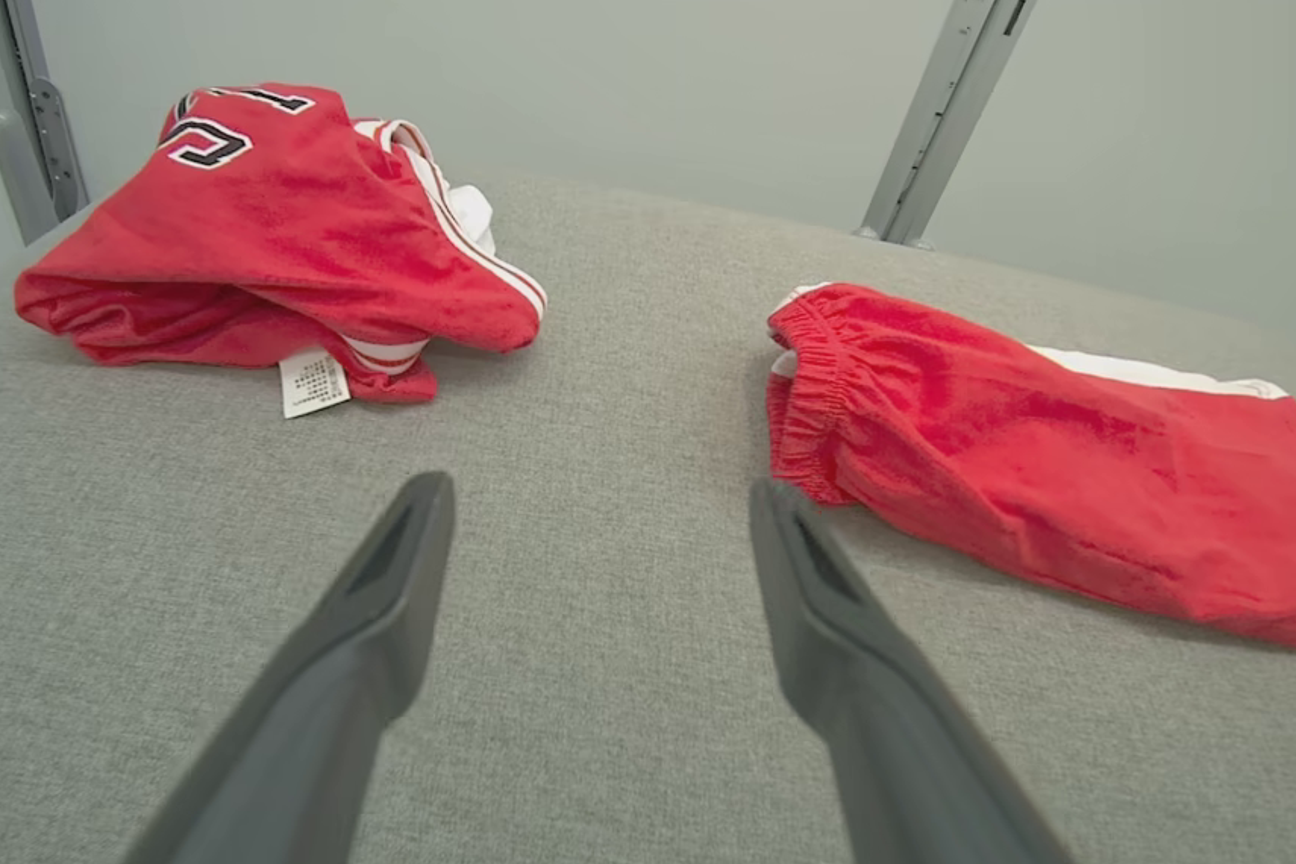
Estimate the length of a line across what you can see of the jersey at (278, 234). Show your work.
Actual size ≈ 16.3 cm
Opposite edges: (93, 209), (514, 267)
Size in pixels = sqrt((514 - 93)^2 + (267 - 209)^2) = 425 px
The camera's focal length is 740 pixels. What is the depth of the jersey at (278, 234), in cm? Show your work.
Distance from the camera = focal length * actual size / size in pixels = 740 * 16.3 / 425 = 28.4 cm
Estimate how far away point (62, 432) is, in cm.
26.6
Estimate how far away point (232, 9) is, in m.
0.78
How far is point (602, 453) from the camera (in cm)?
29.4
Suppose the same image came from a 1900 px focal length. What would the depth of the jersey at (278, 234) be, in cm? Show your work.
Distance from the camera = focal length * actual size / size in pixels = 1900 * 16.3 / 425 = 72.9 cm
